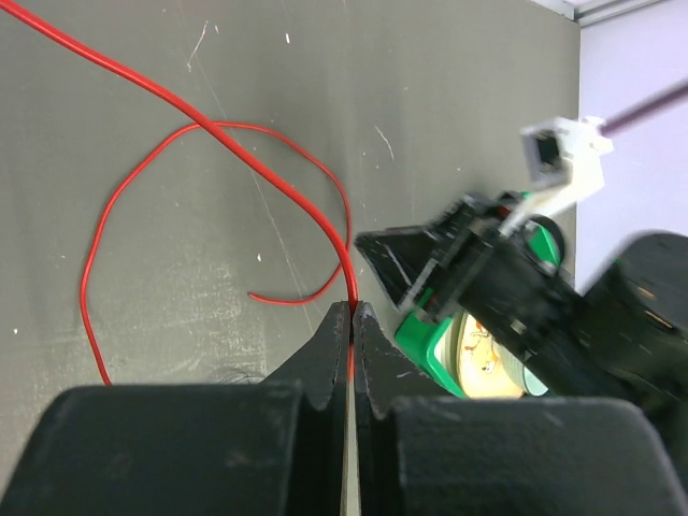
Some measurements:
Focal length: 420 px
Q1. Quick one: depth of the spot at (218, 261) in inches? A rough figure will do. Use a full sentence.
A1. The photo places the spot at (218, 261) at a depth of 13 inches.

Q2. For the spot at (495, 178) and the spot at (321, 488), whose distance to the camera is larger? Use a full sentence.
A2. Of the spot at (495, 178) and the spot at (321, 488), the more distant from the viewpoint is the spot at (495, 178).

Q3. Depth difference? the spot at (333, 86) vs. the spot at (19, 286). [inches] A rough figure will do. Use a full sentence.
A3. The camera's distance to the spot at (333, 86) is greater than its distance to the spot at (19, 286) by 5 inches.

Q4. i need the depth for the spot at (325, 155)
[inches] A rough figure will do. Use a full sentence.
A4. Measured from the camera, the spot at (325, 155) is 15 inches away.

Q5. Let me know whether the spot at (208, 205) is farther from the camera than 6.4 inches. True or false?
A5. true

